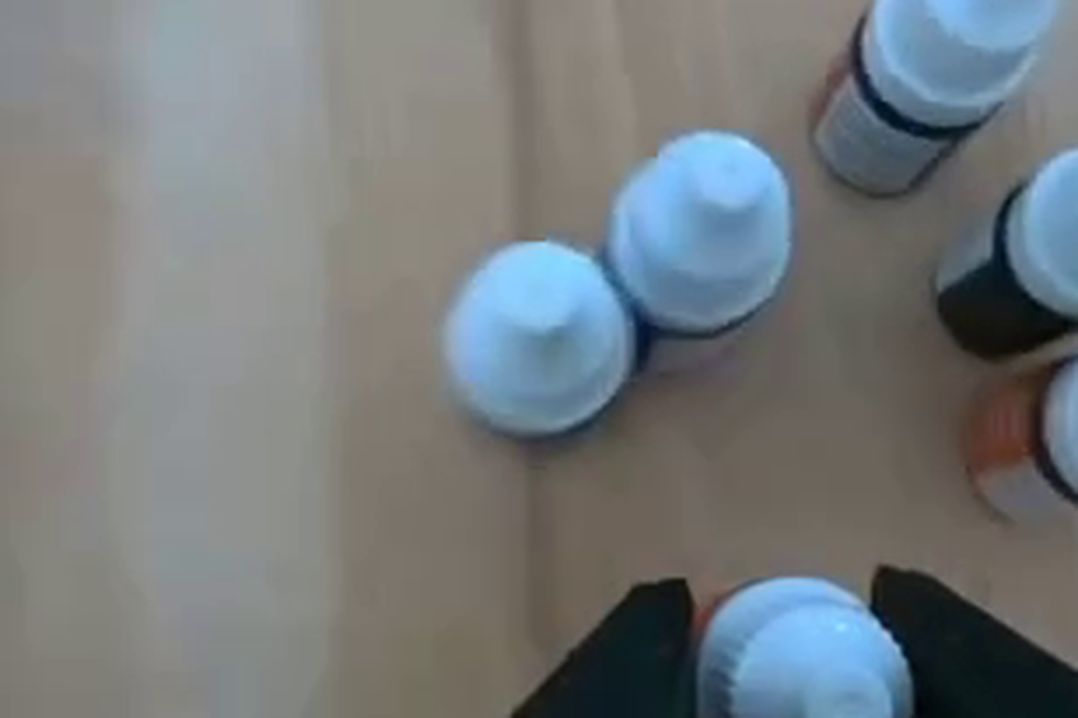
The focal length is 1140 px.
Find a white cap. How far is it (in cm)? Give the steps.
Pixel: (537, 341)
Edge pixels: (469, 407), (603, 273)
Apparent size = √((603 - 469)² + (407 - 273)²) = 190 px
Real size ≈ 1.7 cm
Distance = focal length × real size / apparent size = 1140 × 1.7 / 190 = 10.2 cm
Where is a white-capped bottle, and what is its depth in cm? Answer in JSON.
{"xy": [701, 215], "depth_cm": 9.9}
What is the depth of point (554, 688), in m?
0.081
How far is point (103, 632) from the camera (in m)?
0.132
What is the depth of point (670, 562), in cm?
14.0
